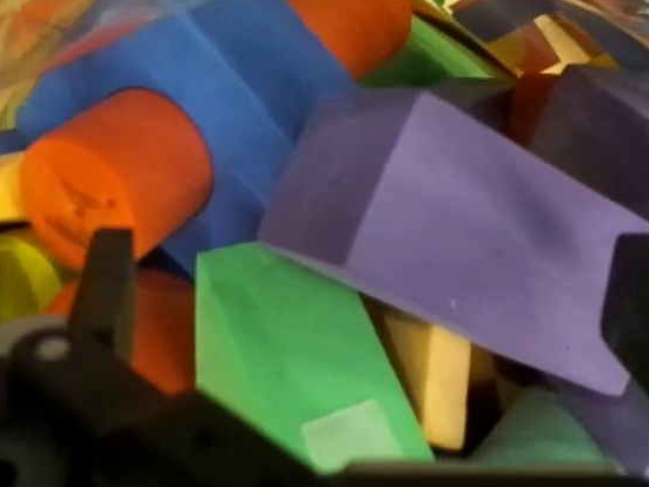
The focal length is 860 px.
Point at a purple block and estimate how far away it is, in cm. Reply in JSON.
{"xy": [461, 219], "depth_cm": 16.7}
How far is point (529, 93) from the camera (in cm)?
26.8
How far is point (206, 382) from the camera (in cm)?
19.3
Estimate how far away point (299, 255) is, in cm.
17.1
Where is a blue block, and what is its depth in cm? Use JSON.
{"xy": [225, 68], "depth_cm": 19.7}
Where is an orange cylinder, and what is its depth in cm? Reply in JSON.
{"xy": [157, 151], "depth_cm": 20.2}
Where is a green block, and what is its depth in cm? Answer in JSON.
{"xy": [285, 327], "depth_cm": 19.0}
